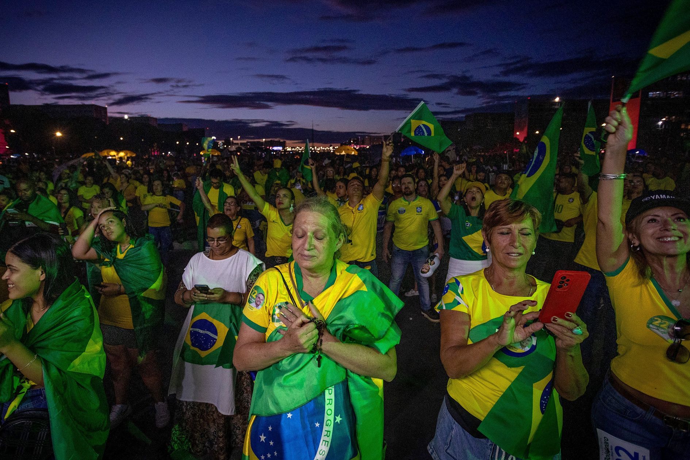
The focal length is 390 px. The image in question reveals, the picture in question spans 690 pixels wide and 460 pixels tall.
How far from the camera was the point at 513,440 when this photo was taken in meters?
1.91

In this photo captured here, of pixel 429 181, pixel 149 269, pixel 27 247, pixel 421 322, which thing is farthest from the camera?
pixel 429 181

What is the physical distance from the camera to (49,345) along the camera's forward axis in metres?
2.45

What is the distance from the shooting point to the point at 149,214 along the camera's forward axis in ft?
27.3

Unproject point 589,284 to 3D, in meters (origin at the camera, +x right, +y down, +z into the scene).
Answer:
(2.89, 0.64, 4.64)

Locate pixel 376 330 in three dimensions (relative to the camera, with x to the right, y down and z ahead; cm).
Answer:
(16, 50, 196)

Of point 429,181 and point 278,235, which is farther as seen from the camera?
point 429,181

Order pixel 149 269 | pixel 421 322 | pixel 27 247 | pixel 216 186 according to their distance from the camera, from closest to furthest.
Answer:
pixel 27 247 < pixel 149 269 < pixel 421 322 < pixel 216 186

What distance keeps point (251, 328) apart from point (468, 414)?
121cm

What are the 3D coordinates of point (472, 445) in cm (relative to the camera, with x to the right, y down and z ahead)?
(66, 111, 203)

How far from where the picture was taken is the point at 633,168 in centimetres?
1078

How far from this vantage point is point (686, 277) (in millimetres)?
2111

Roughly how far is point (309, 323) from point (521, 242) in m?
1.20

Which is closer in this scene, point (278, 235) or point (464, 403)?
point (464, 403)

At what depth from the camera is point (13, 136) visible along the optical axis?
144 feet

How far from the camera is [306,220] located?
2129mm

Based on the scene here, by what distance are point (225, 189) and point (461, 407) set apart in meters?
7.03

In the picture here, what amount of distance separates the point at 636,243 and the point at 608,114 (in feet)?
2.39

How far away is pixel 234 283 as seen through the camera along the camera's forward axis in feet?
11.2

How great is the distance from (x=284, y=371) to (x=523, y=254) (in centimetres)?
136

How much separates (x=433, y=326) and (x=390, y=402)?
78.0 inches

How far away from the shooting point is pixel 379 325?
1.98m
